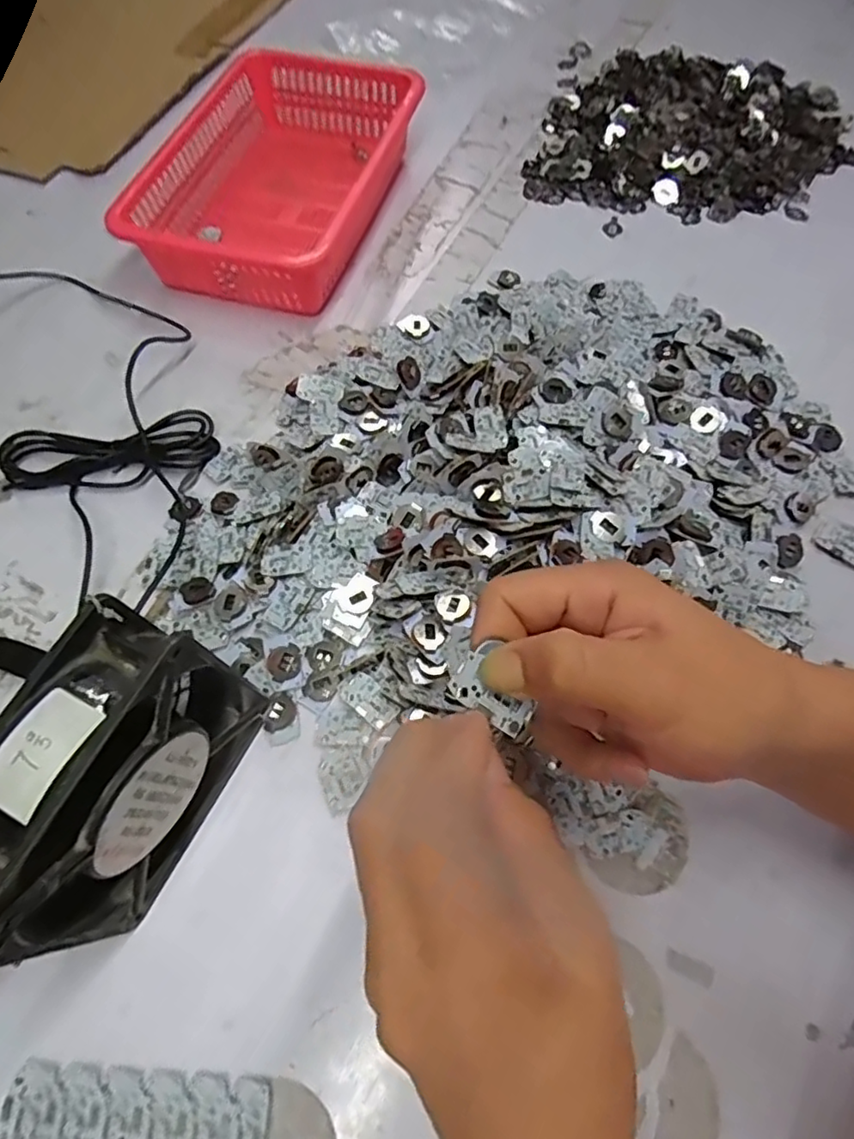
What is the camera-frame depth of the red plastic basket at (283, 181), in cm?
48.5
